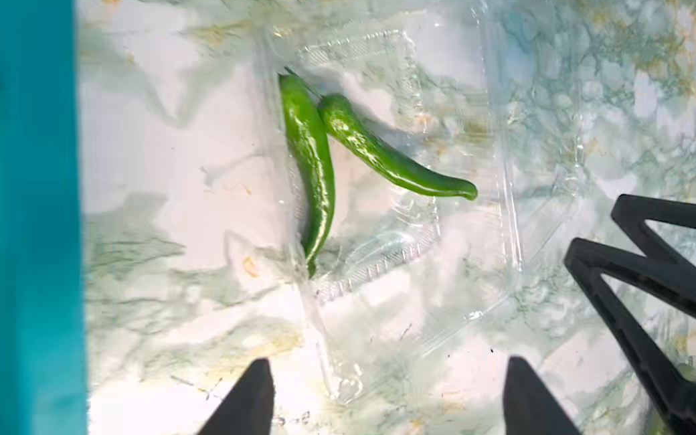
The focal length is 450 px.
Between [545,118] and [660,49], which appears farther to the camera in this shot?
[660,49]

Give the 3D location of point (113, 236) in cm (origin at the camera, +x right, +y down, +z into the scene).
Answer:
(-10.8, 0.6, 22.2)

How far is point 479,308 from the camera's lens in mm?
350

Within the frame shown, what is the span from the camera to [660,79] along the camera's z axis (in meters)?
0.42

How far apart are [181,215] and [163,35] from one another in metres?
0.08

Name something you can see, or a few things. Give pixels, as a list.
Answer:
- teal perforated basket [23, 99]

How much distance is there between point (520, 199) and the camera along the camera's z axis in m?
0.35

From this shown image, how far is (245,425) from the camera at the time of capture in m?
0.09

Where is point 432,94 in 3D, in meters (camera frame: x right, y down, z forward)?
(0.058, -0.078, 0.288)

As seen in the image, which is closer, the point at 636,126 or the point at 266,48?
the point at 266,48

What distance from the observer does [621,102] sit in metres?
0.40

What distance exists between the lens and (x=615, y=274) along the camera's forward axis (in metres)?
0.20

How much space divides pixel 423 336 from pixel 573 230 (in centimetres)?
17.3

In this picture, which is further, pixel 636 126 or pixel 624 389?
pixel 624 389

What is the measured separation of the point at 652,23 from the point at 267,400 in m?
0.48

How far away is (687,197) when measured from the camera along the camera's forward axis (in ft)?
1.61

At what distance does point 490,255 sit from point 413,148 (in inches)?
4.35

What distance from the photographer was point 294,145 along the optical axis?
251 millimetres
